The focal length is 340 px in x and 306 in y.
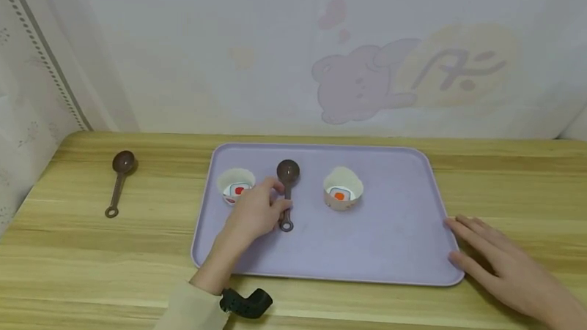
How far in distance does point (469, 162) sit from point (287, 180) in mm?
321

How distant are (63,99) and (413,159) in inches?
24.86

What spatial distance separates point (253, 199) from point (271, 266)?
0.11 metres

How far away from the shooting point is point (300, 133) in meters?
0.62

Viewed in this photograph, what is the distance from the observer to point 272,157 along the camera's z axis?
619 mm

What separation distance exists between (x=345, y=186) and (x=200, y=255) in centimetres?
25.1

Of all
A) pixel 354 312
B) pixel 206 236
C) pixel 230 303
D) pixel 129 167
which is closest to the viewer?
pixel 230 303

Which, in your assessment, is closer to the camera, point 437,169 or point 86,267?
point 86,267

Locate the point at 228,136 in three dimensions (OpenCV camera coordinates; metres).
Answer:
(-0.126, -0.060, 0.647)

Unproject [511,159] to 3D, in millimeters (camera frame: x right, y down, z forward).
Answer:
(375, -12, 647)

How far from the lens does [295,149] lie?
62.7 centimetres

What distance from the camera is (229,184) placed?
55.3cm

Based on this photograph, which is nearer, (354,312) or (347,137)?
(354,312)

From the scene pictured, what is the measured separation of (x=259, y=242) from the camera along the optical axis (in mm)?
516

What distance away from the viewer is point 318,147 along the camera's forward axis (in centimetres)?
63.7

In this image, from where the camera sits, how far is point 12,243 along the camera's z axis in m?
0.48

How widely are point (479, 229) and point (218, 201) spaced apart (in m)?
0.39

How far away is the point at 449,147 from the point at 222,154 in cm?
41.0

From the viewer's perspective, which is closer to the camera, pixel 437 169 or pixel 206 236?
pixel 206 236

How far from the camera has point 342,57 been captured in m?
0.51

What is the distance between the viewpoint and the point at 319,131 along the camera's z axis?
624 millimetres

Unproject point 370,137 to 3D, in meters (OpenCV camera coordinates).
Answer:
(0.137, -0.056, 0.645)

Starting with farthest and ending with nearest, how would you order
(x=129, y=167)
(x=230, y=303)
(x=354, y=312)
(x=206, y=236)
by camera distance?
(x=129, y=167)
(x=206, y=236)
(x=354, y=312)
(x=230, y=303)
